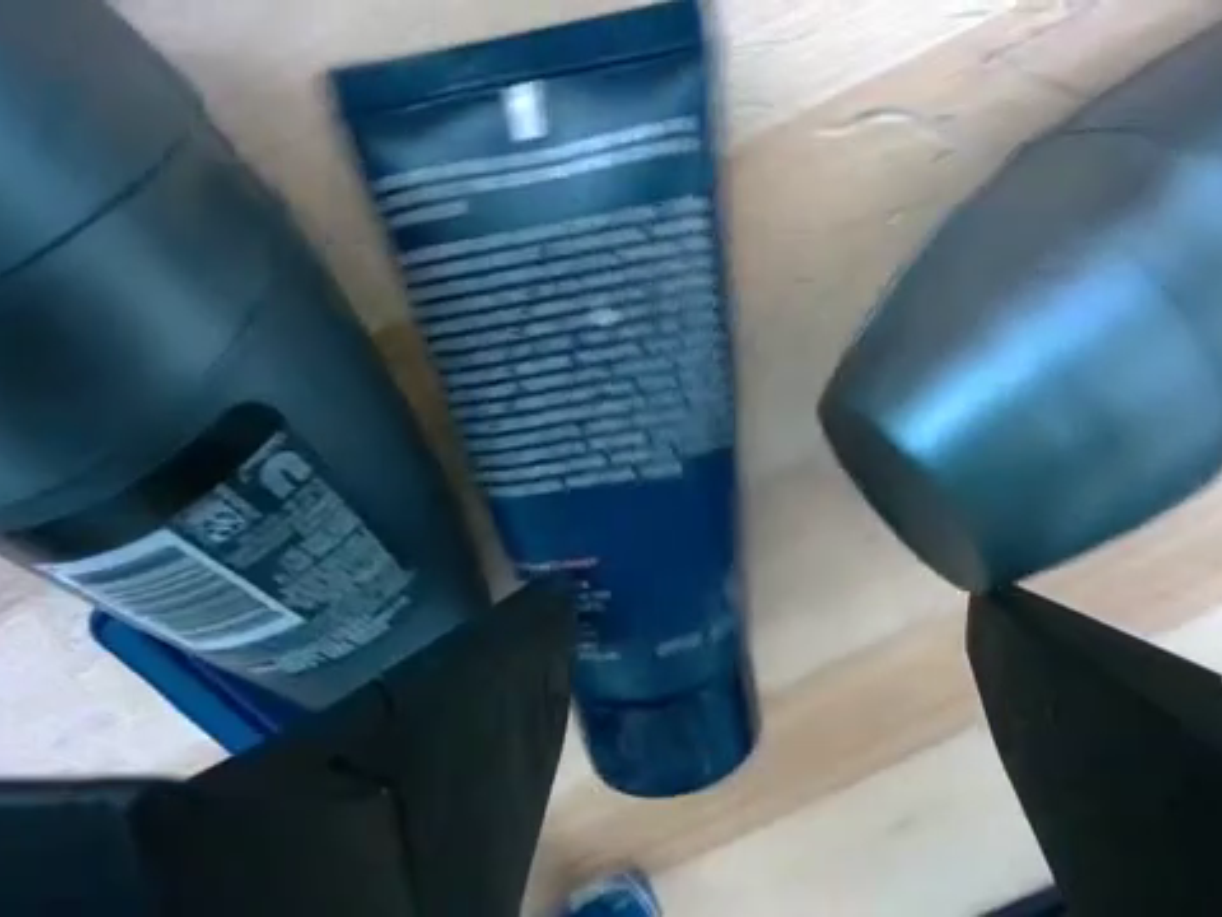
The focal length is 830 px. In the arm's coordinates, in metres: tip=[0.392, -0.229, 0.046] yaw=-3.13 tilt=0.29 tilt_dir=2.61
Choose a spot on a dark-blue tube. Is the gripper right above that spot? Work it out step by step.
Dark-blue tube: pixel (571, 360)
Going straight down, the gripper lands at: (752, 566)
Error right in the picture ≈ -0.023 m
Error up in the picture ≈ 0.032 m
Picture right, in the arm's axes = (cos(yaw), sin(yaw)) = (cos(-3.13), sin(-3.13)) = (-1.000, -0.012)
Picture up, in the arm's axes = (-sin(yaw), cos(yaw)) = (0.012, -1.000)
Move = error right × picture right + error up × picture up = -0.023 × (-1.000, -0.012) + 0.032 × (0.012, -1.000) = (0.023, -0.032) m
Target = tip + move = (0.392, -0.229) + (0.023, -0.032) = (0.415, -0.261) m
Distance to move = √(0.023² + (-0.032)²) = 0.039 m
Lined up (within 0.02 m)? 0.039 ≥ 0.02, so no
